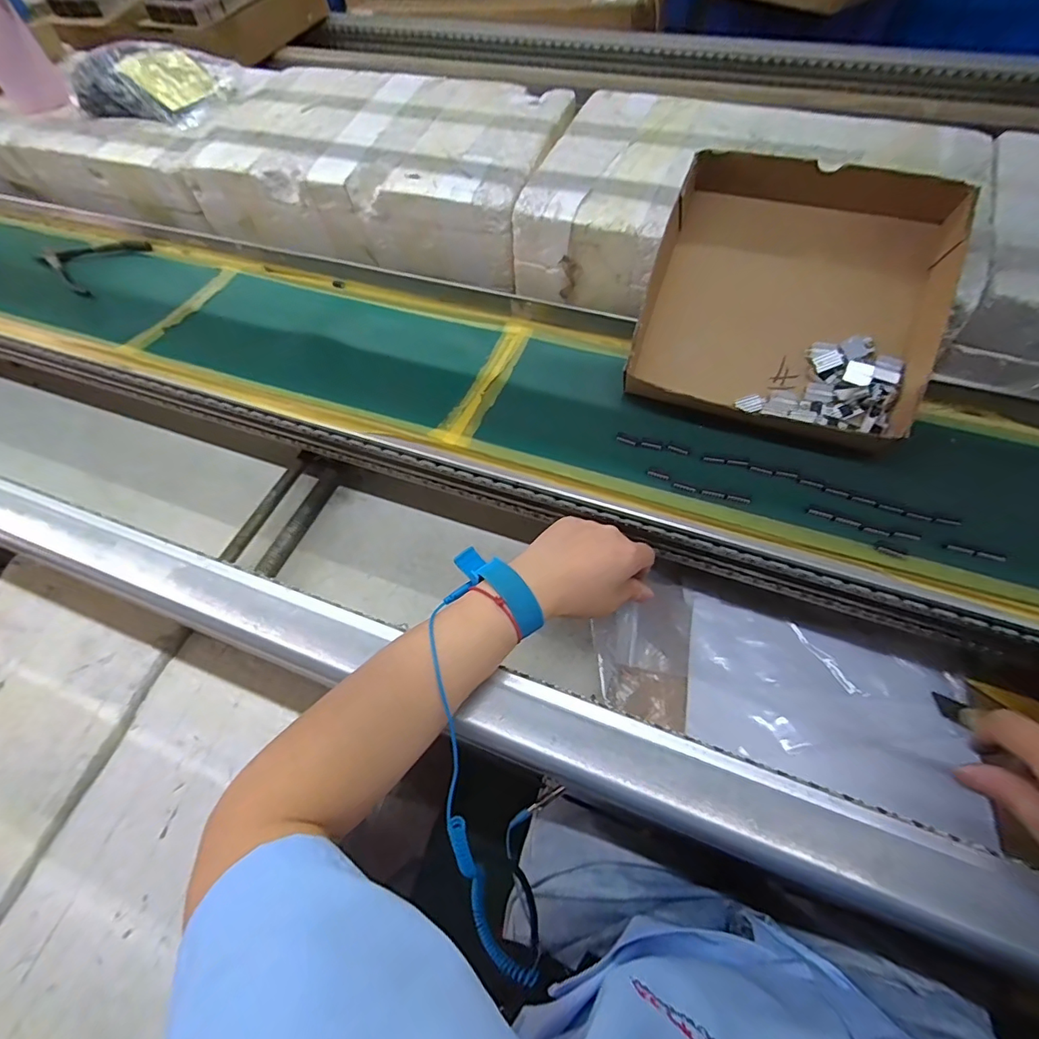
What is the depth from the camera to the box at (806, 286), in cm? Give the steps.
Opposite edges: (656, 254), (947, 329)
Physical span across the line of sight ≈ 26.7 cm
Apparent span = sqrt((947 - 656)^2 + (329 - 254)^2) = 301 px
Focal length ≈ 500 px
Distance from the camera = focal length * physical span / apparent span = 500 * 26.7 / 301 = 44.4 cm
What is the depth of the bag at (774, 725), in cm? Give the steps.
Opposite edges: (595, 623), (973, 761)
Physical span across the line of sight ≈ 33.9 cm
Apparent span = sqrt((973 - 595)^2 + (761 - 623)^2) = 402 px
Distance from the camera = focal length * physical span / apparent span = 500 * 33.9 / 402 = 42.2 cm
